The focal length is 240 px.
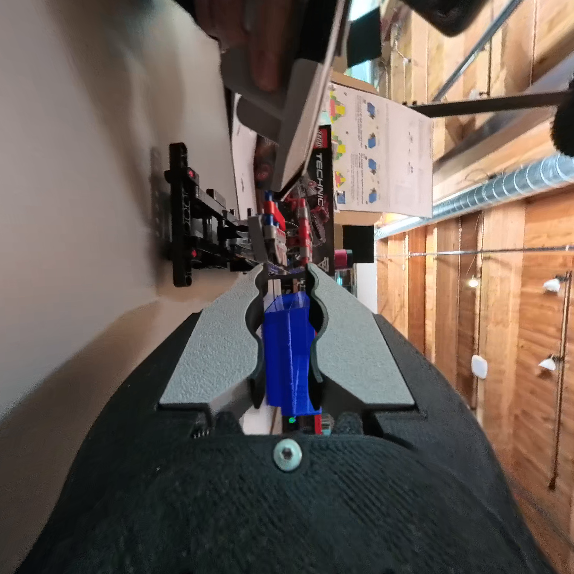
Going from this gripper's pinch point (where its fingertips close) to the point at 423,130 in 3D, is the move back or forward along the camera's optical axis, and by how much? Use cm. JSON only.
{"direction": "forward", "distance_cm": 53.3}

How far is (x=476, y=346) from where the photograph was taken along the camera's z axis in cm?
390.5

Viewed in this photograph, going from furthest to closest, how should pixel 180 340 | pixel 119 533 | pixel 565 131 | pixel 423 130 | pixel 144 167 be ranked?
pixel 565 131
pixel 423 130
pixel 144 167
pixel 180 340
pixel 119 533

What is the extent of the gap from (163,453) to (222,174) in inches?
10.63

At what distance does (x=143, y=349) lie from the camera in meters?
0.126

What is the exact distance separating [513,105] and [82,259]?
1.349 meters

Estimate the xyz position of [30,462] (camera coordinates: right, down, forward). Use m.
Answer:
(-0.078, 0.054, 0.073)

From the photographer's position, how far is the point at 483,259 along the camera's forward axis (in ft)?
10.281

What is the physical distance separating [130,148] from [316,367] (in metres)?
0.140

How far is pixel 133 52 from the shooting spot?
130mm

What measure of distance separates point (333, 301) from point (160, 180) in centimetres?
13.0

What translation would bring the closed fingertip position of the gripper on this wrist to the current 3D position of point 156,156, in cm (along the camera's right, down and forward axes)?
(-7.9, -6.4, -0.8)

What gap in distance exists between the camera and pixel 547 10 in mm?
2564

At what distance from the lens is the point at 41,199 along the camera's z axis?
8.0 cm

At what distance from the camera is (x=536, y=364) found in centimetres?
285.8

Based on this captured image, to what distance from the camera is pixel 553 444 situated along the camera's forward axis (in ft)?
8.636

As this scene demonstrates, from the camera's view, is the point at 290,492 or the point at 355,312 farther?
the point at 355,312

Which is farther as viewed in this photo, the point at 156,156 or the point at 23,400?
the point at 156,156

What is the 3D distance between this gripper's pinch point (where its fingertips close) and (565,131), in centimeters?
149.8

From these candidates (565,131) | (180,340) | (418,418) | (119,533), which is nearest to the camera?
(119,533)

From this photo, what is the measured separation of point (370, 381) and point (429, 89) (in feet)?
21.871

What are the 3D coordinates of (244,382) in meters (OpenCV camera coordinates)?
(-0.012, 0.027, 0.069)

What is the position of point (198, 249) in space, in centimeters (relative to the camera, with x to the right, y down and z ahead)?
(-5.5, -2.3, 14.9)

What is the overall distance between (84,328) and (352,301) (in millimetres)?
107

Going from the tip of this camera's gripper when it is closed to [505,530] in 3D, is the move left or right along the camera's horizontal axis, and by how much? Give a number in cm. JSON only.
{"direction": "right", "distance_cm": 3.9}

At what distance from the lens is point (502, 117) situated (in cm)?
210.2

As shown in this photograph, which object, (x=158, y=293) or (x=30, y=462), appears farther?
(x=158, y=293)
